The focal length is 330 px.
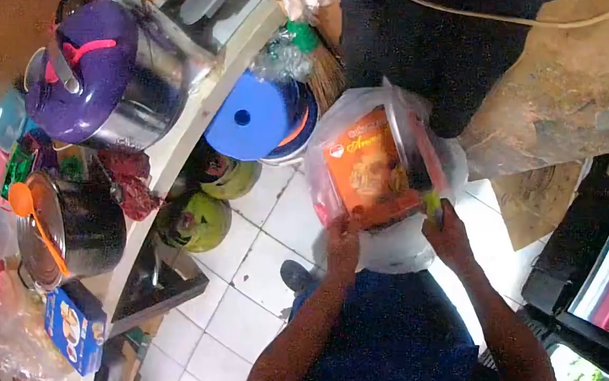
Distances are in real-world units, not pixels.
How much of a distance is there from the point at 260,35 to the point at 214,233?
0.837 meters

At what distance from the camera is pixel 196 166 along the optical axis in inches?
44.15

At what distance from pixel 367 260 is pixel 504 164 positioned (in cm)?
49.6

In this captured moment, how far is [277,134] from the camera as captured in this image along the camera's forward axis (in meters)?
0.806

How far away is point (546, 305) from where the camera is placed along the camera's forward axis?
36.05 inches

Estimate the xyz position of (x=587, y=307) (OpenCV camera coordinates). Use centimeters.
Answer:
(94.7, 42.6, 74.4)

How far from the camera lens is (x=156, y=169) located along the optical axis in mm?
654

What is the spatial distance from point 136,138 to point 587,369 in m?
1.396

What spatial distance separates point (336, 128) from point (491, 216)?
93.9cm

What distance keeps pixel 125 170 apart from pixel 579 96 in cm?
86.3

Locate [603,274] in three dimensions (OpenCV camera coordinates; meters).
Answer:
(1.036, 0.320, 0.755)

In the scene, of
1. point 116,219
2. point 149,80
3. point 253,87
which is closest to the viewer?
point 149,80

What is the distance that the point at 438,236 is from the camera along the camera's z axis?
0.512m

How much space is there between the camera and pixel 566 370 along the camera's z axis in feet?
2.323

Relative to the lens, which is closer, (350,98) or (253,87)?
(350,98)

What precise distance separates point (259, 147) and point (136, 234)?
0.369 meters

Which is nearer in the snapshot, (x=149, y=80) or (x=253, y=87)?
(x=149, y=80)

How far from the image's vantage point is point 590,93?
310mm

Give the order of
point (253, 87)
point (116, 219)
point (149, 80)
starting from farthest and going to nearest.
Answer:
point (253, 87), point (116, 219), point (149, 80)

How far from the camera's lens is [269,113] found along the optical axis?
775mm

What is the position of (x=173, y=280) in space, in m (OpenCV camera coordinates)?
(-0.550, 0.371, 1.235)

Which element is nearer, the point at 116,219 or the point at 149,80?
the point at 149,80

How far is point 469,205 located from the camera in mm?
1222
